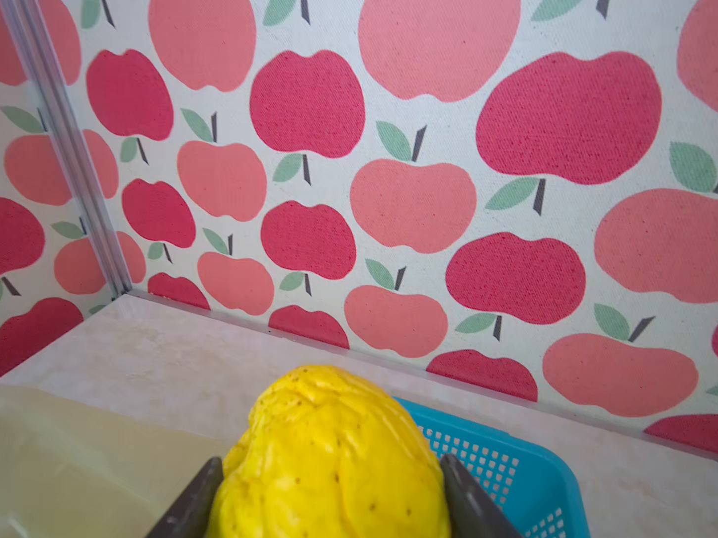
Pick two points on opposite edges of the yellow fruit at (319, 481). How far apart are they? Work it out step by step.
True size ≈ 5.4 cm
Opposite edges: (224, 481), (442, 481)
Size in the image = 442 - 224 = 218 px
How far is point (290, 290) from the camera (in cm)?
66.3
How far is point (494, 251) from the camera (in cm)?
49.3
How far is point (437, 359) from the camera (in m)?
0.610
